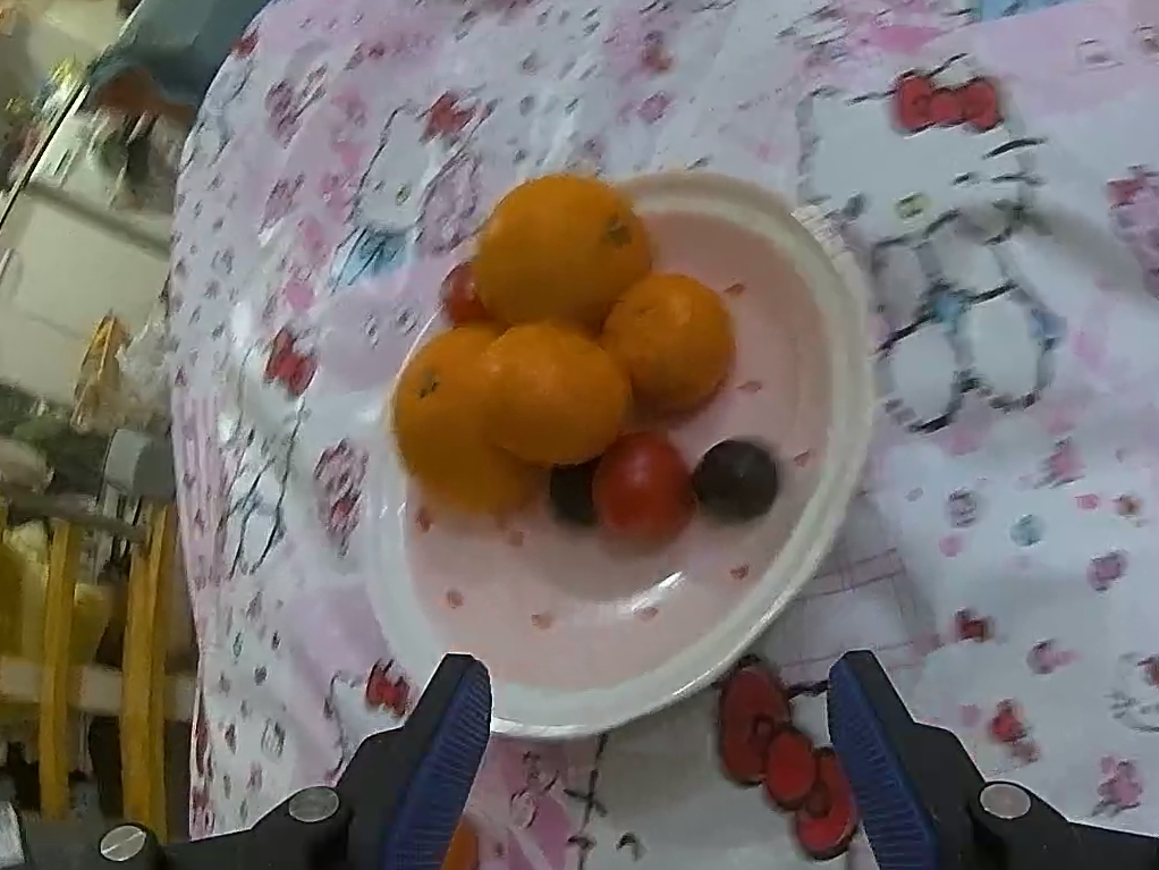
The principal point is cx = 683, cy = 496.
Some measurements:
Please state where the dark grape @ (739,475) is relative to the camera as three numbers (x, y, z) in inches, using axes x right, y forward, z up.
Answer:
(0.9, 7.6, 0.2)
